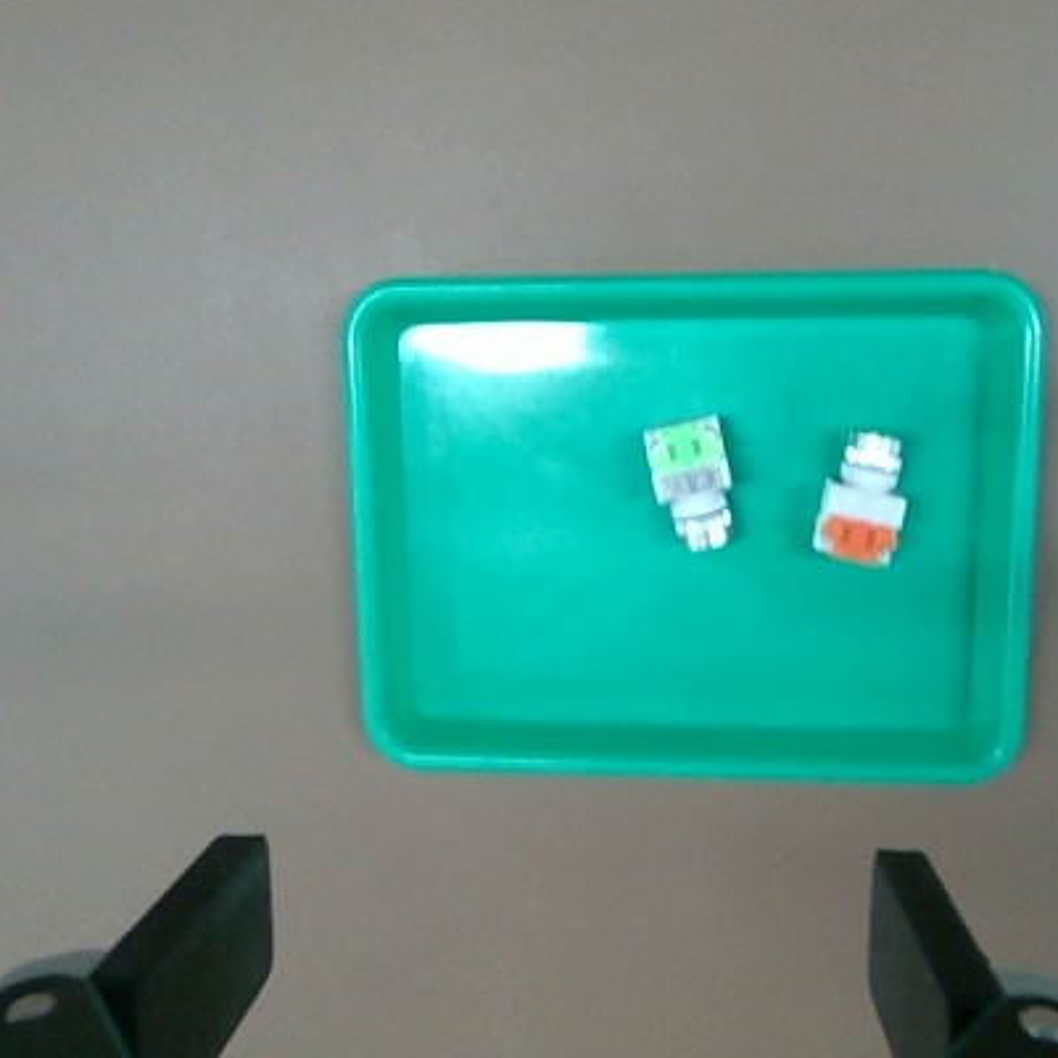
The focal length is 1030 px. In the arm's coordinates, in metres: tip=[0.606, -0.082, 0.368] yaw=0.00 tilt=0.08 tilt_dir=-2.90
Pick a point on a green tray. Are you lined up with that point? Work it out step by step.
Green tray: pixel (542, 629)
Where the gripper would land: (674, 562)
Offset right in the image ≈ -0.071 m
Offset up in the image ≈ -0.036 m
Image right, in the arm's axes = (cos(yaw), sin(yaw)) = (cos(0.00), sin(0.00)) = (1.000, 0.000)
Image up, in the arm's axes = (-sin(yaw), cos(yaw)) = (0.000, 1.000)
Move = offset right × image right + offset up × image up = -0.071 × (1.000, 0.000) + (-0.036) × (0.000, 1.000) = (-0.071, -0.036) m
Goal = tip + move = (0.606, -0.082) + (-0.071, -0.036) = (0.535, -0.118) m
Distance to move = √((-0.071)² + (-0.036)²) = 0.080 m
Lined up (within 0.02 m)? 0.080 ≥ 0.02, so no
